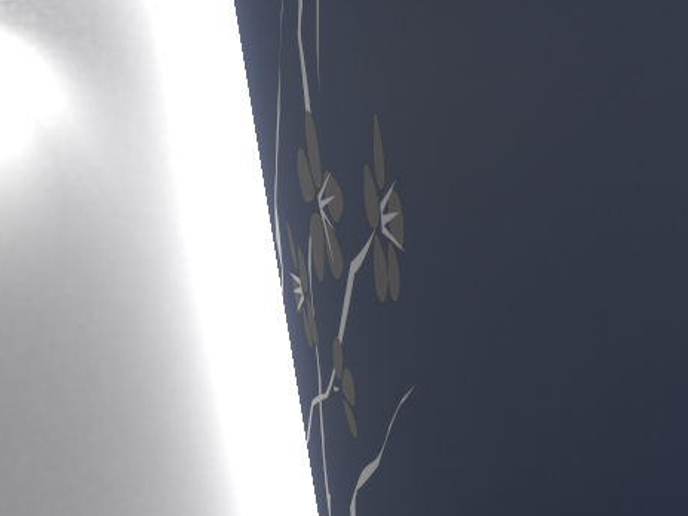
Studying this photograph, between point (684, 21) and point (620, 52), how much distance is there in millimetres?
238

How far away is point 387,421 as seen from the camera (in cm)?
453

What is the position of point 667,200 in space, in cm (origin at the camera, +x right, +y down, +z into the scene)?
(53, -9, 226)

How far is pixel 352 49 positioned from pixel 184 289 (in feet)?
8.50

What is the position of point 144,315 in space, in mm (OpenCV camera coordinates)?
(-994, 282, 6508)

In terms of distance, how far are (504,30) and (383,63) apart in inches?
40.6

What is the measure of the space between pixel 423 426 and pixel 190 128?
2.99m

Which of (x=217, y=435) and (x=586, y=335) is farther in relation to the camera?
(x=217, y=435)

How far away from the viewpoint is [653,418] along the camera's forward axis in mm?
2432

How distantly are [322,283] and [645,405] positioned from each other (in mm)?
2921

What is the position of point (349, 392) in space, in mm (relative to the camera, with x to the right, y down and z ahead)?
(20, 521, 5106)

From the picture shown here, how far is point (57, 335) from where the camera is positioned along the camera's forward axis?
642 centimetres

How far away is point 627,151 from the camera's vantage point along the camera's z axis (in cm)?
238

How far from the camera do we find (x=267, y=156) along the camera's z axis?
612 centimetres

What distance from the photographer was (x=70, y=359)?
6418 millimetres

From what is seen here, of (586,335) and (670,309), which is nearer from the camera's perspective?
(670,309)

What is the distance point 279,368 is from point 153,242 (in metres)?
0.90

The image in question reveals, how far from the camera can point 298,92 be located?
204 inches

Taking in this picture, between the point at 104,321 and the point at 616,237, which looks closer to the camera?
the point at 616,237

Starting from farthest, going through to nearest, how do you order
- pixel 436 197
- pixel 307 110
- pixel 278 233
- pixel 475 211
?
pixel 278 233
pixel 307 110
pixel 436 197
pixel 475 211

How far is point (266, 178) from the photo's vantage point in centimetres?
627

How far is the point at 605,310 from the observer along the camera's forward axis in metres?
2.57

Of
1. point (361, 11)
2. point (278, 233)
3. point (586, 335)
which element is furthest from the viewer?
point (278, 233)
